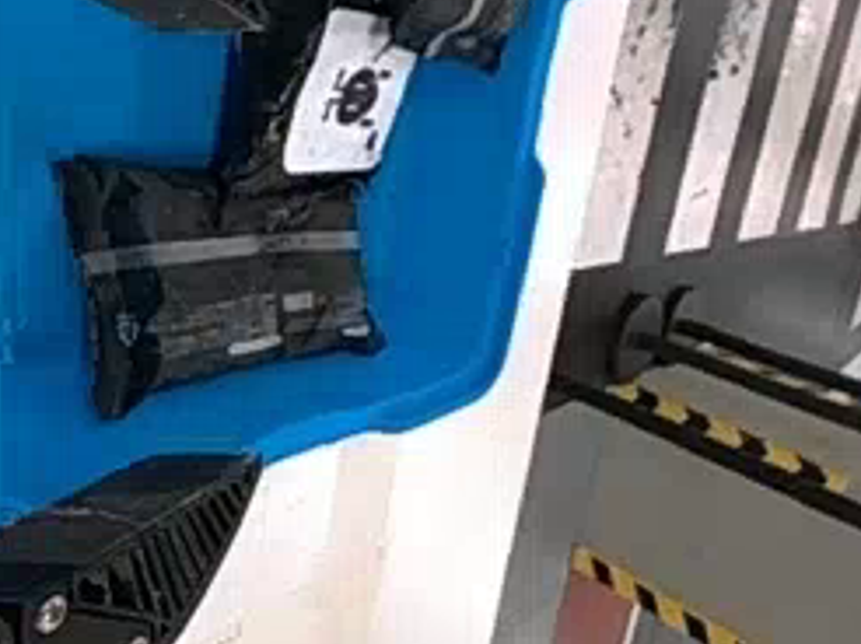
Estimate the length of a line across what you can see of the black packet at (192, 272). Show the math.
Real span ≈ 10.6 cm
Endpoints: (86, 290), (359, 246)
Span in pixels = √((359 − 86)² + (290 − 246)²) = 277 px
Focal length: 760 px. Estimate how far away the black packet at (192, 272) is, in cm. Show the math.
Distance = focal length × real span ÷ span in pixels = 760 × 10.6 ÷ 277 = 29.1 cm
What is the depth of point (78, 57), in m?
0.248
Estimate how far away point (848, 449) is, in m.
2.465
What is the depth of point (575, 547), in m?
2.744
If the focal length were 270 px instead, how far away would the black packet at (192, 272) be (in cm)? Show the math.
Distance = focal length × real span ÷ span in pixels = 270 × 10.6 ÷ 277 = 10.3 cm
